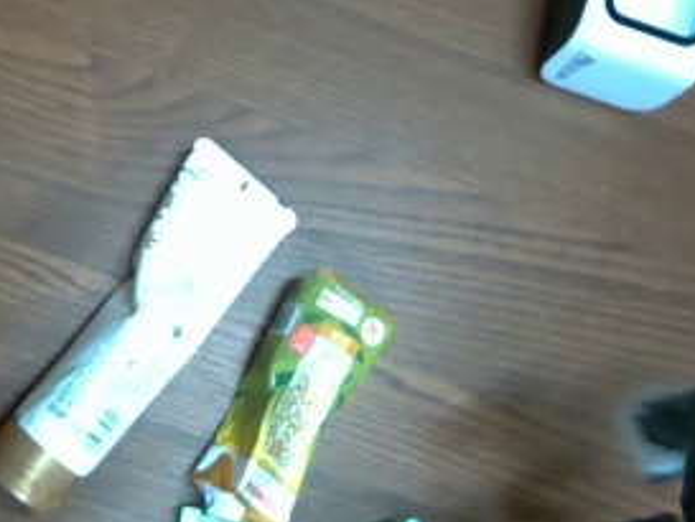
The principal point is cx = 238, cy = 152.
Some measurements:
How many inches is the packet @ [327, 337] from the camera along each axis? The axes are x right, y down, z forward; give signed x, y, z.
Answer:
1.9, 3.9, 17.4
